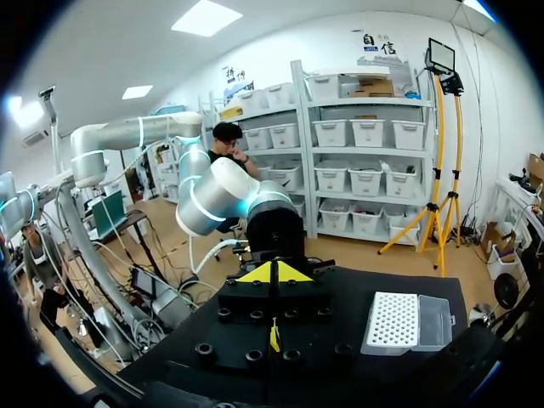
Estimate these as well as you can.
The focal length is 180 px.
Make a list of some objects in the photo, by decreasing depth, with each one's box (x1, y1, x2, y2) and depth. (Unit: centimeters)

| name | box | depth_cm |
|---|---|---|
| white storage bin | [292, 197, 305, 218] | 194.4 |
| white storage bin | [243, 128, 273, 150] | 179.8 |
| white storage bin | [237, 90, 268, 114] | 166.7 |
| white storage bin | [319, 199, 350, 231] | 165.3 |
| white storage bin | [269, 162, 303, 192] | 164.7 |
| white storage bin | [269, 124, 300, 149] | 163.3 |
| white storage bin | [314, 160, 348, 192] | 151.9 |
| white storage bin | [265, 82, 294, 108] | 151.5 |
| white storage bin | [350, 201, 382, 234] | 150.8 |
| white storage bin | [389, 218, 420, 246] | 141.0 |
| white storage bin | [313, 120, 347, 147] | 139.9 |
| white storage bin | [348, 162, 383, 196] | 132.6 |
| white storage bin | [307, 75, 340, 100] | 126.5 |
| cardboard box | [348, 78, 394, 98] | 124.8 |
| white storage bin | [349, 120, 385, 147] | 123.6 |
| white storage bin | [386, 163, 419, 199] | 122.1 |
| white storage bin | [391, 121, 425, 150] | 104.5 |

